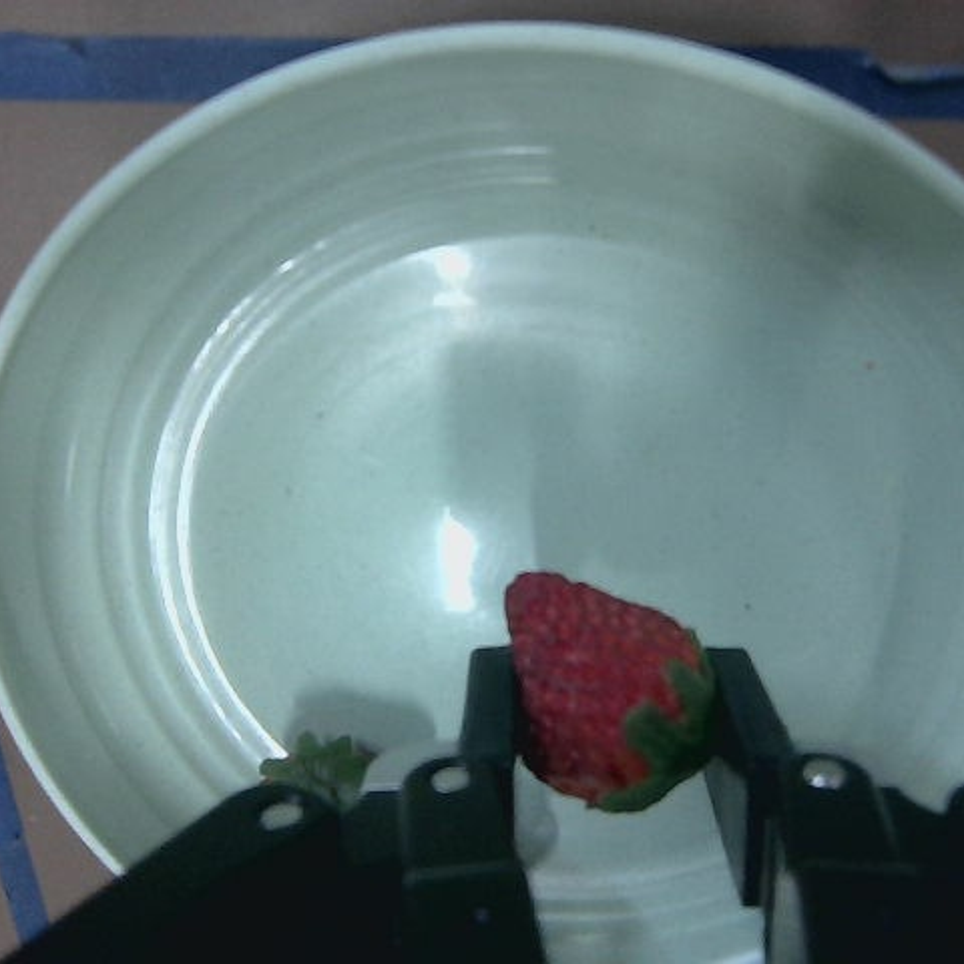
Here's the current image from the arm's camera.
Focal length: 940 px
What's the minimum gripper opening that fits around the red strawberry? A rough figure will do.
28 millimeters
